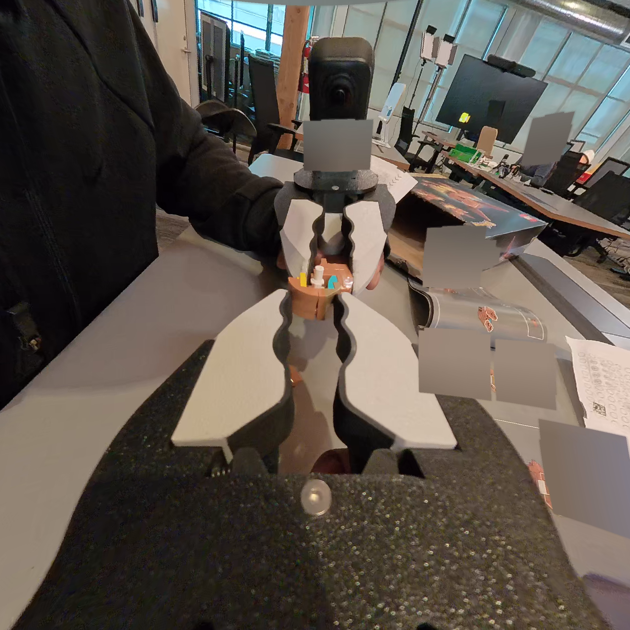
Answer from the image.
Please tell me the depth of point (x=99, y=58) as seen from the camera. About 7.4 in
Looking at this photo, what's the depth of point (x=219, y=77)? About 56.1 in
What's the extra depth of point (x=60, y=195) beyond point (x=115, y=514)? About 4.7 in
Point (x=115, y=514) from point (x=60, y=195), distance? About 8.2 in
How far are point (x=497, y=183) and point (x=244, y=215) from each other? About 113.6 in
